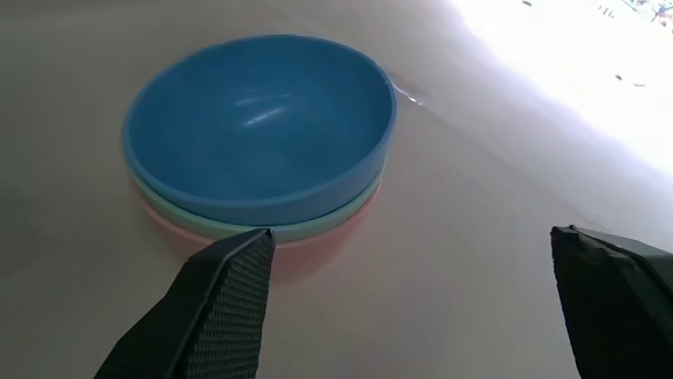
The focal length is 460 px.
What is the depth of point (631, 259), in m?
0.075
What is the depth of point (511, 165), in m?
0.424
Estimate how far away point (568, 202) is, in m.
0.413
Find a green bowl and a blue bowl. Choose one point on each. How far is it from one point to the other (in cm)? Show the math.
Green bowl: at (346, 206), depth ≈ 23.9 cm
Blue bowl: at (261, 128), depth ≈ 30.8 cm
Gap across the image ≈ 7.9 cm
Depth gap = 30.8 - 23.9 = 6.9 cm
Straight-line distance = √(gap across the image² + depth gap²) = √(7.9² + 6.9²) = 10.5 cm
